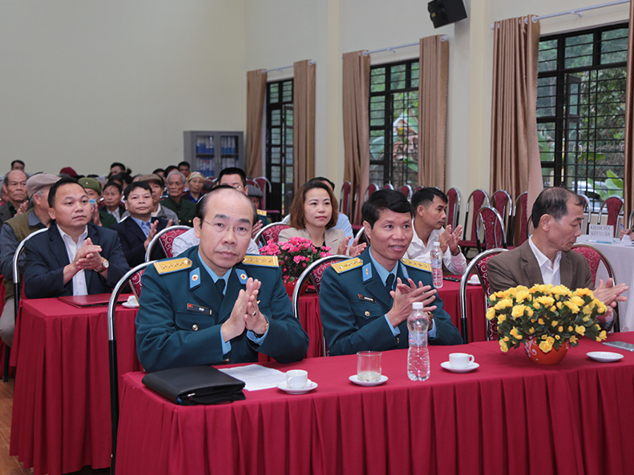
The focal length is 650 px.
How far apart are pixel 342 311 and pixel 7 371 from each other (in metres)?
2.98

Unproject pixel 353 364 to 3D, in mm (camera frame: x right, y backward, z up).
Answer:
(121, -2134, -419)

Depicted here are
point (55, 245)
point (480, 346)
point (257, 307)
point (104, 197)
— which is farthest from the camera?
point (104, 197)

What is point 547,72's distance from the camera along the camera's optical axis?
7871mm

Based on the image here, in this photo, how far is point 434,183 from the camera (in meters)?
8.97

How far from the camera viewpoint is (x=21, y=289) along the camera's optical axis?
12.5ft

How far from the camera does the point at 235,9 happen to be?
13.2 m

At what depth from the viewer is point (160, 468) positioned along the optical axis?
164 centimetres

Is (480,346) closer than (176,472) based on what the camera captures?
No

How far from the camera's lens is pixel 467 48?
852 cm

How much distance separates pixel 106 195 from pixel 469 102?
15.5 feet

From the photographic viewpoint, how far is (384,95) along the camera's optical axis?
33.5 feet

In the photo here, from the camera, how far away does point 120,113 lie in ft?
40.0

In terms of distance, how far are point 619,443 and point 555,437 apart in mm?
252

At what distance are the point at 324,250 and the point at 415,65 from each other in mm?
6694

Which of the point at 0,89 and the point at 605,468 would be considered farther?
the point at 0,89

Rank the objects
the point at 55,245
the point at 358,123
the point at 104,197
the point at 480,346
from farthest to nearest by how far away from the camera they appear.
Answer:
the point at 358,123 → the point at 104,197 → the point at 55,245 → the point at 480,346

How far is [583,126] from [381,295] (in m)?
5.99

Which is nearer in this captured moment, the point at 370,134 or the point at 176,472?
the point at 176,472

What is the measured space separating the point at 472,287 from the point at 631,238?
2.14 m

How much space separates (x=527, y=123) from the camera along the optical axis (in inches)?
308

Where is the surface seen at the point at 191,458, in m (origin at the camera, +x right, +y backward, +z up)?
(-0.31, -1.62, -0.55)

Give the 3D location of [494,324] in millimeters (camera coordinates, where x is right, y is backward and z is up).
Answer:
(812, -2962, -399)
